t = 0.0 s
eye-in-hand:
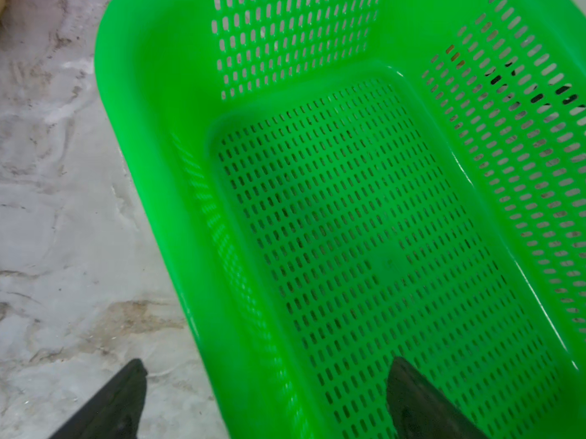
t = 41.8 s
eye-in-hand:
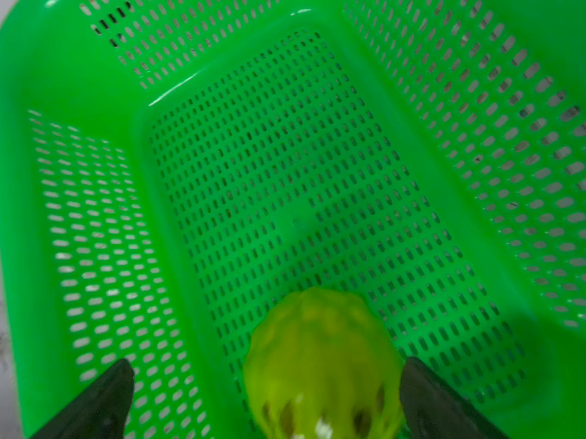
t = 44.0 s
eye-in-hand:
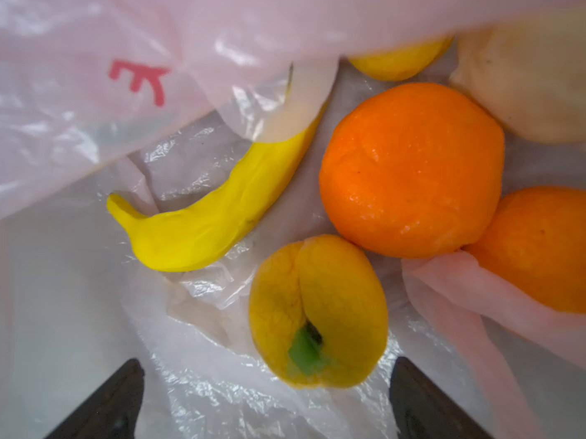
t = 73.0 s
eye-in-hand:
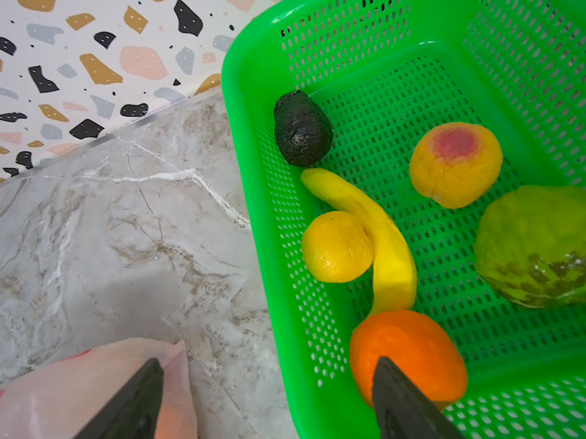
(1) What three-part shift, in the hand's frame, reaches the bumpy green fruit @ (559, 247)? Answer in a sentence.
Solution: To land the fingertips on the bumpy green fruit @ (559, 247), translate the gripper 6.6 in right, 0.0 in up and 2.7 in forward.
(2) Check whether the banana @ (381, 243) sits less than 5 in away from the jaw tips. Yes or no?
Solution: No.
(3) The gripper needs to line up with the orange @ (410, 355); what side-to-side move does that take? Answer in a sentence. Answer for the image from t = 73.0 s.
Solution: The left-right offset of the orange @ (410, 355) with respect to the end effector is 3.4 in right.
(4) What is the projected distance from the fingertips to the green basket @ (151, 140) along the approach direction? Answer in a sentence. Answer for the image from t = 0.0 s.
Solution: Moving straight along its axis, the tool tip reaches the level of the green basket @ (151, 140) after 2.1 in.
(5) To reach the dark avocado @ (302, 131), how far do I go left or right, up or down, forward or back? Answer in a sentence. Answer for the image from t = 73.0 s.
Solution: The end effector reaches the dark avocado @ (302, 131) with its fingertips after moving 1.4 in right, 1.3 in up and 8.2 in forward.
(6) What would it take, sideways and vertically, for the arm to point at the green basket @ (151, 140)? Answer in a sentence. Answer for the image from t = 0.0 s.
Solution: Before approaching the green basket @ (151, 140), the arm must first move 1.8 in left and 2.4 in up.
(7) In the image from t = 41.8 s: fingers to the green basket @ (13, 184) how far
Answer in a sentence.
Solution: The green basket @ (13, 184) lies roughly 6.1 in from the fingertips.
